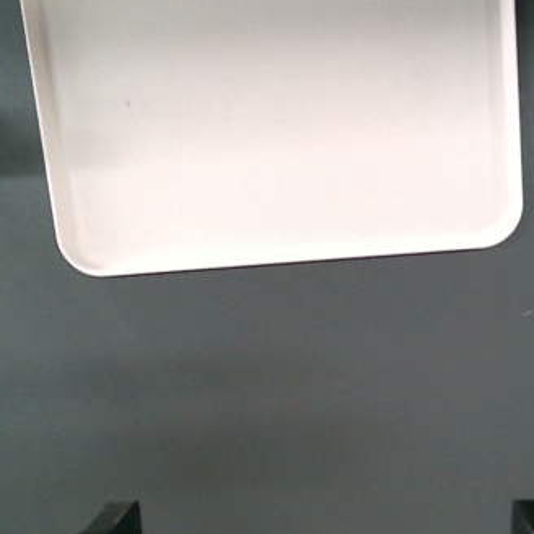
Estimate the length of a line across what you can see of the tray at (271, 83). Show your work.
True span ≈ 38.3 cm
Edge pixels: (36, 104), (516, 68)
Apparent span = √((516 - 36)² + (104 - 68)²) = 481 px
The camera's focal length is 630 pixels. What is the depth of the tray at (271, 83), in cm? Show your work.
Distance from the camera = focal length × true span / apparent span = 630 × 38.3 / 481 = 50.2 cm
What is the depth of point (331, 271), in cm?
51.9
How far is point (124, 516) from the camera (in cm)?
13.1
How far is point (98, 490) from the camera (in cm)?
54.7
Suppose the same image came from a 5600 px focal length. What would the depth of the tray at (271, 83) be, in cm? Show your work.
Distance from the camera = focal length × true span / apparent span = 5600 × 38.3 / 481 = 445.9 cm
